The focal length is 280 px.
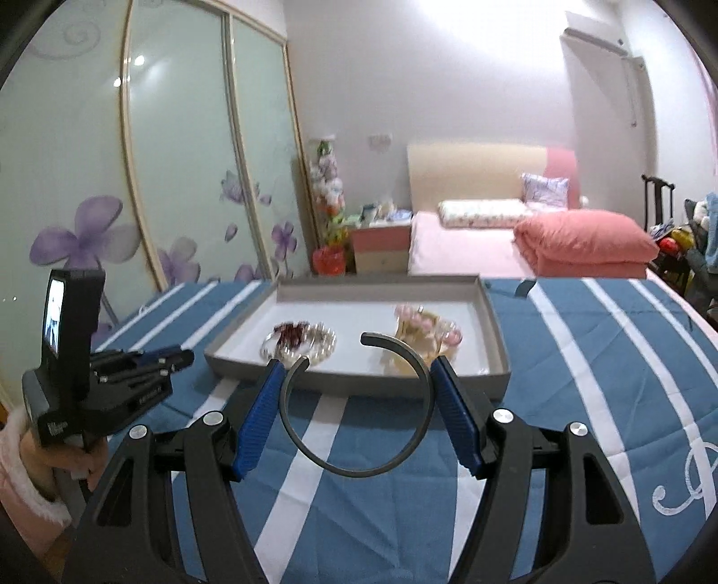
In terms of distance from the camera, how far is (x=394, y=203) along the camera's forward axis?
2202 mm

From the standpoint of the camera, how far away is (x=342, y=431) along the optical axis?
0.219 meters

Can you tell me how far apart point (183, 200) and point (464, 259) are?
1.368 metres

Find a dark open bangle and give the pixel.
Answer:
[359, 472]

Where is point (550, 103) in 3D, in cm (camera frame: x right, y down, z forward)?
(157.6, -154.8, 145.9)

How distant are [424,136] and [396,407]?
2.179m

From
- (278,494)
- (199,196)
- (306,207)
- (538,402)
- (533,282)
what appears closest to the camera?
(278,494)

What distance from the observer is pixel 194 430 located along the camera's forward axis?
6.1 centimetres

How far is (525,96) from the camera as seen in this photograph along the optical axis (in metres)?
1.512

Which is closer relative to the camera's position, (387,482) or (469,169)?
(387,482)

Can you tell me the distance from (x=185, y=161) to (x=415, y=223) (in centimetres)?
151.9

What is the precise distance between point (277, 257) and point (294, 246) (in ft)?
0.887

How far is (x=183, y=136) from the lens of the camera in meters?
0.970

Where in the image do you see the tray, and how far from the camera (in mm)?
[359, 387], 241 mm

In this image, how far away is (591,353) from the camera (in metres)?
0.233

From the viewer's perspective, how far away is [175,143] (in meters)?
0.929

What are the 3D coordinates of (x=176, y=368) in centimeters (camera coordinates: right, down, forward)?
(-16.0, 6.7, 19.8)

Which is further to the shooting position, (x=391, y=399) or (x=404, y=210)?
(x=404, y=210)

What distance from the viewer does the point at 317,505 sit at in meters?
0.156
